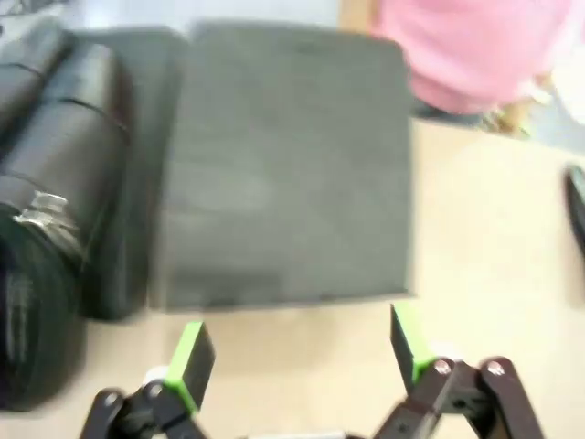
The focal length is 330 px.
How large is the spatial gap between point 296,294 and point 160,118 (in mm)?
174

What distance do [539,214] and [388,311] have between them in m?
0.318

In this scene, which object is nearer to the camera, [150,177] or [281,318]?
[150,177]

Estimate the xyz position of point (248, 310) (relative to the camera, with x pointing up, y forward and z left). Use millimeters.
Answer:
(-80, 300, 44)

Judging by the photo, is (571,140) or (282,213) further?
(571,140)

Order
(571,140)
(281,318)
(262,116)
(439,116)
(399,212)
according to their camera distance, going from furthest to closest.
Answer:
(571,140)
(439,116)
(281,318)
(399,212)
(262,116)

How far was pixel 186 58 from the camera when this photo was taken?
240 millimetres

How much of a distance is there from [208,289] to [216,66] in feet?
0.583

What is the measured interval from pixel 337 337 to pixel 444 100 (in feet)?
1.381

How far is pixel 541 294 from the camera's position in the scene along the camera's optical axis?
0.381 m

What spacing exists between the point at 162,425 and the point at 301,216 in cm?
19.7

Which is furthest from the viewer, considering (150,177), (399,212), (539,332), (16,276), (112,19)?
(112,19)

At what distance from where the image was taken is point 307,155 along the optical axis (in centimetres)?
26.1

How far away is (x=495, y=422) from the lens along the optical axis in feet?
0.236

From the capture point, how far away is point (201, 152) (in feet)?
0.794

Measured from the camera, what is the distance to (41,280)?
13.7 centimetres

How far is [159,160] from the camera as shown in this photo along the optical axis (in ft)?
0.770

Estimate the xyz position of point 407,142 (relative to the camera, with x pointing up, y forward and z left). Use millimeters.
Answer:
(74, 281, -100)

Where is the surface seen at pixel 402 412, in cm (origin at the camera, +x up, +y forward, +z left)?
(-5.0, 7.5, -2.8)

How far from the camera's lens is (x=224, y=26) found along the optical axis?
249 millimetres

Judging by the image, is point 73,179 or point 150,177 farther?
point 150,177

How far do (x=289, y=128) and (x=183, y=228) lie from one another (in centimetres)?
11.3

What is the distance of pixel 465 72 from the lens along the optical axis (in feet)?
1.399
